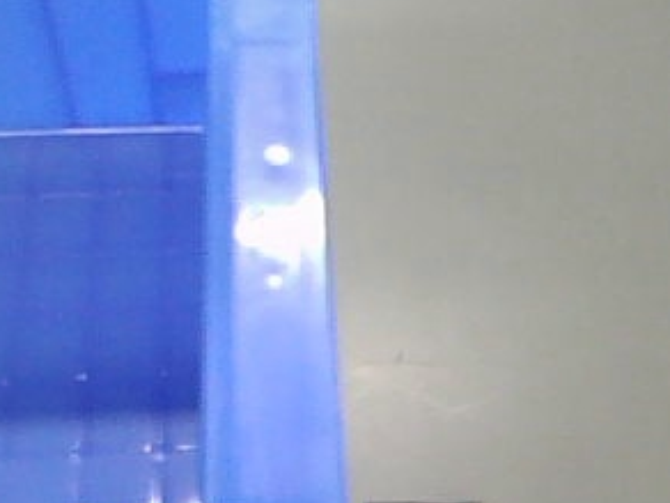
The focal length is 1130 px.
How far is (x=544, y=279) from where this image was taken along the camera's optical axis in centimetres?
136.6

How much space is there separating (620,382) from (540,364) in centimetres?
8.8

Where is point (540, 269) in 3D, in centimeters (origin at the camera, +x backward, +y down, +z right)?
(-137.5, 2.3, 24.4)

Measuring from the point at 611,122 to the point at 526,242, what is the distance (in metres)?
0.224

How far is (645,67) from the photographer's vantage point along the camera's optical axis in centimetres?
156.1

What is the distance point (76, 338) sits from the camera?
0.323 m

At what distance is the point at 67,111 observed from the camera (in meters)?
0.323

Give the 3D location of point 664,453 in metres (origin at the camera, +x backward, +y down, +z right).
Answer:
(-1.235, 0.216, 0.349)

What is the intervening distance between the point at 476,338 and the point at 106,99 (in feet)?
3.365

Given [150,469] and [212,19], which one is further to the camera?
[150,469]

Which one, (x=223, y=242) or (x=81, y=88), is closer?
(x=223, y=242)

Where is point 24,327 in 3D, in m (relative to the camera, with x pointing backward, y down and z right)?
(-0.323, 0.022, -0.090)

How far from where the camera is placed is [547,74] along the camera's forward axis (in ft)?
5.087

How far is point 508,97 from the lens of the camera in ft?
5.014

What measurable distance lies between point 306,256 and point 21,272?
23.1 cm

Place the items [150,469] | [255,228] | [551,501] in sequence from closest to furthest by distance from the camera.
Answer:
[255,228]
[150,469]
[551,501]

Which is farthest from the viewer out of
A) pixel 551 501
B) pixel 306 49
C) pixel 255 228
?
pixel 551 501

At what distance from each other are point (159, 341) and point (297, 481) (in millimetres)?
210

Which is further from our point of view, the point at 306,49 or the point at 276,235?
the point at 306,49

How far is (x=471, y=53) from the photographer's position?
61.71 inches

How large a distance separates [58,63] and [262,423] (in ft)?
0.701

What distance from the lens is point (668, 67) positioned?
1560 mm

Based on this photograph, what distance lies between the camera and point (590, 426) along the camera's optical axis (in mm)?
1251
